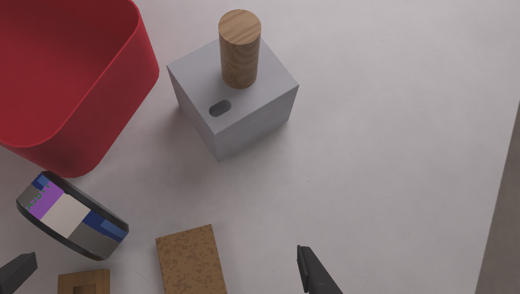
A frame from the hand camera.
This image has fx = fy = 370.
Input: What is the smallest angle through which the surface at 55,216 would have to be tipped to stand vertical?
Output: Roughly 79 degrees
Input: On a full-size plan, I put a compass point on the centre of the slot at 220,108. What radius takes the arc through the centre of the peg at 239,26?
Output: Roughly 3.7 centimeters
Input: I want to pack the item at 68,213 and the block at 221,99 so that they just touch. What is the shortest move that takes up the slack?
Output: Roughly 9.8 centimeters
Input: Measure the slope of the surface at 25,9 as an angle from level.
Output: Roughly 0 degrees
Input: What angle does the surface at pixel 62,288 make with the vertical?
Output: Roughly 90 degrees
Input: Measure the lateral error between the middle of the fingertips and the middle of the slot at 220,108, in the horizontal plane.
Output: Roughly 12.9 centimeters
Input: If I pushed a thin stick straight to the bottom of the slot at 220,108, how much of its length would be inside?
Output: Roughly 1.2 centimeters
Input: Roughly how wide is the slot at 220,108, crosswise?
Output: Roughly 1.1 centimeters
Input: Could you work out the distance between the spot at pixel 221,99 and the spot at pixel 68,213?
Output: Roughly 14.5 centimeters
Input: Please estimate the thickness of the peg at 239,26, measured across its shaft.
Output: Roughly 3.1 centimeters
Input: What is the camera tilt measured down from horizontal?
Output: Roughly 69 degrees
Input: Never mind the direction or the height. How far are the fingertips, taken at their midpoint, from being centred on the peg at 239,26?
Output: Roughly 16.5 centimeters
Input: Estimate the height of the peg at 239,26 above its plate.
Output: Roughly 6.3 centimeters
